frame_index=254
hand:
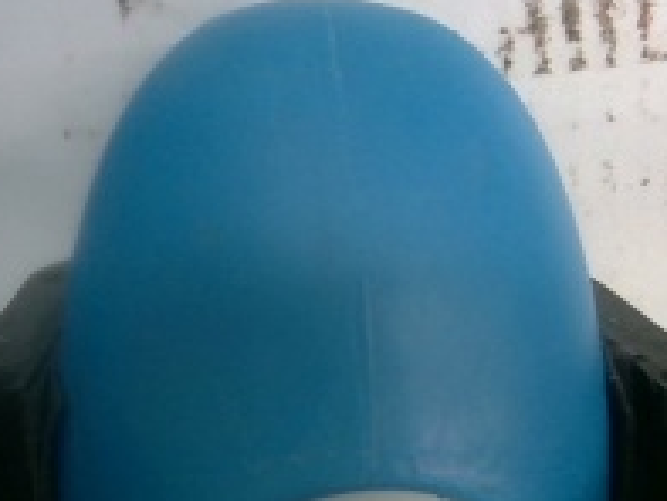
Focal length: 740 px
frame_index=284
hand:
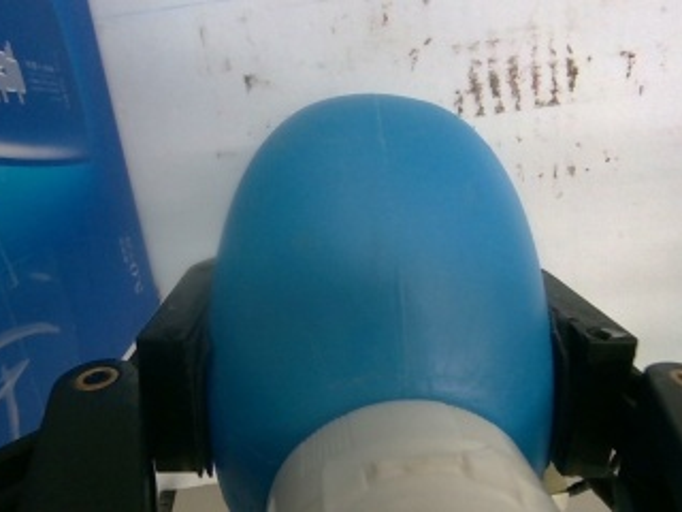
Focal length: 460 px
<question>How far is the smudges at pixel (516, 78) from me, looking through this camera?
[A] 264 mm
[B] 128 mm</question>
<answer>A</answer>
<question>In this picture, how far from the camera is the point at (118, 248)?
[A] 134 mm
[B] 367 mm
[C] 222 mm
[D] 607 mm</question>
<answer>C</answer>
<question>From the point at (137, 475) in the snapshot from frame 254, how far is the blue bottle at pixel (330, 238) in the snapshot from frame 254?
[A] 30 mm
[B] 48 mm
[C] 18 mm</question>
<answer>A</answer>
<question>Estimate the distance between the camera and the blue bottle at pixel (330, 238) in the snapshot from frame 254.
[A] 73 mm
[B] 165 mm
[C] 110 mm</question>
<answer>A</answer>
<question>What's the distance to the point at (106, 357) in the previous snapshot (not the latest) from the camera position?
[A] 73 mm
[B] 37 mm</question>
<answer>A</answer>
